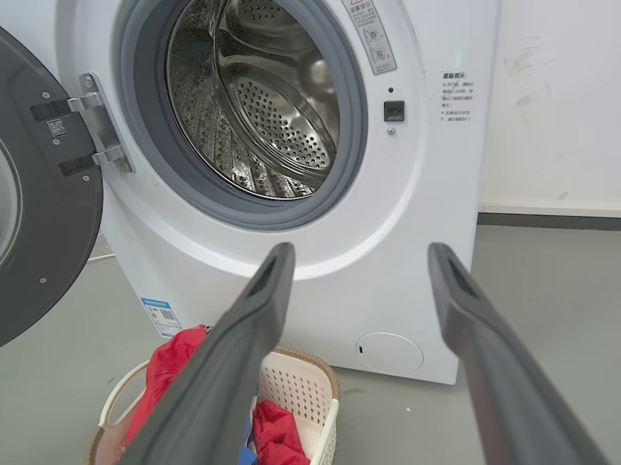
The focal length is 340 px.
From the surface at (394, 238) to the surface at (211, 365) it is 14.9 inches.
Comparing the surface at (356, 152) and the surface at (16, 251), the smaller distance from the camera belongs to the surface at (356, 152).
Along the camera's viewing axis, the surface at (417, 48) is 12.2 inches out.
The camera sees the surface at (7, 202) at a depth of 17.8 inches.
Comparing the surface at (561, 30) with the surface at (211, 365), the object at greater depth is the surface at (561, 30).
The distance from the camera to the surface at (394, 238) is 16.9 inches.
A straight line from the surface at (561, 30) to the surface at (7, 202) would be 41.7 inches long.
